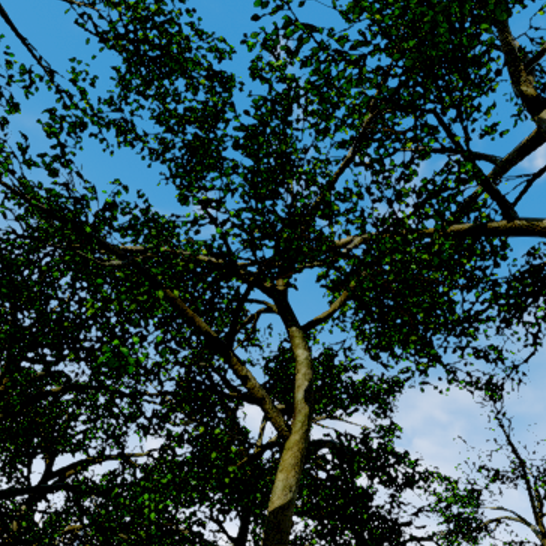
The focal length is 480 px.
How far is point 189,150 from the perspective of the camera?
1598 centimetres

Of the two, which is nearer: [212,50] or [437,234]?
[437,234]

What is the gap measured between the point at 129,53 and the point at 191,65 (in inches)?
75.1

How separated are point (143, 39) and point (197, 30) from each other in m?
1.99

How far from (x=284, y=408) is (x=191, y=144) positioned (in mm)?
8589

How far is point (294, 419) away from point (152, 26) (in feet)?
35.2

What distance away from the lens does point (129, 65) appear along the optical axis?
1320cm

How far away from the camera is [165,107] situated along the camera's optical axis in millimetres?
14780

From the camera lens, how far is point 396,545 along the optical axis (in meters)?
20.4

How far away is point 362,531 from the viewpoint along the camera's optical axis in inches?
713

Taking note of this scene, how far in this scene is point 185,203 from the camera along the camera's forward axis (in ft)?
45.0

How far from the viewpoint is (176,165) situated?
1564 cm

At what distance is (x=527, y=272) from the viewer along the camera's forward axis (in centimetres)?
1440

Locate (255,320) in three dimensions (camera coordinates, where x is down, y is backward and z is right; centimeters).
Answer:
(192, -1946, -70)

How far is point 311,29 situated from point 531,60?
340 inches

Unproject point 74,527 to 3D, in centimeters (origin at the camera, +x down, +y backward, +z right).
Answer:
(1125, -2097, -880)

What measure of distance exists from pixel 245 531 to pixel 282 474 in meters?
15.1

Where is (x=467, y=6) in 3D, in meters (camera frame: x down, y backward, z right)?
(-6.27, -11.47, 4.58)

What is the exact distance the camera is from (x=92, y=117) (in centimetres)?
1309
